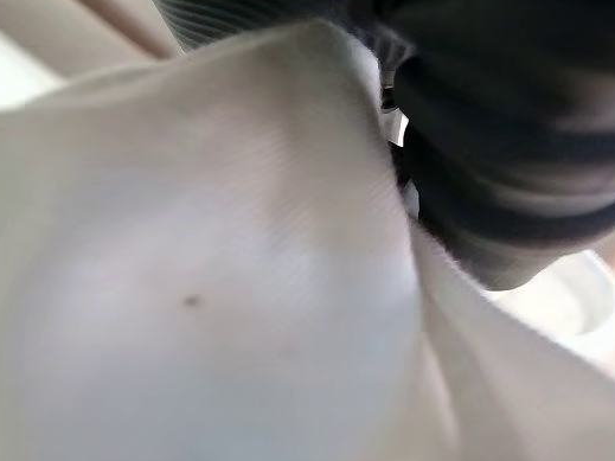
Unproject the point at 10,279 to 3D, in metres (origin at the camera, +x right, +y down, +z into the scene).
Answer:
(-0.060, 0.010, 0.081)

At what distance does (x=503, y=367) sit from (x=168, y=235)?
2.86 inches

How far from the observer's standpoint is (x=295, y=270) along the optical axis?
73mm

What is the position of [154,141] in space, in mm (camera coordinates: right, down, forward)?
(-30, -17, 79)

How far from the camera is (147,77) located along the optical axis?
0.082 metres

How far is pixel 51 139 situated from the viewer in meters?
0.083

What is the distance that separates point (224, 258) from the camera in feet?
0.248

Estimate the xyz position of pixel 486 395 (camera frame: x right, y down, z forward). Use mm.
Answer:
(36, 33, 70)

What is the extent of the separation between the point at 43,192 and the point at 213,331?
0.045 metres

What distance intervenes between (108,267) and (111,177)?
0.018 metres

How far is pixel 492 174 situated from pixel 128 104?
0.072 m

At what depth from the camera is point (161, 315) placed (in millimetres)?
77

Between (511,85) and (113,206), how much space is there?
7.4 cm

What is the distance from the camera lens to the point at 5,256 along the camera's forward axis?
0.082 meters

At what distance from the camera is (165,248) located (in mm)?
78

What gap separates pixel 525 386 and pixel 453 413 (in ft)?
0.050

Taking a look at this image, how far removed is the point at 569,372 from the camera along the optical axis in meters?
0.070

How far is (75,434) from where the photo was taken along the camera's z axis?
75mm
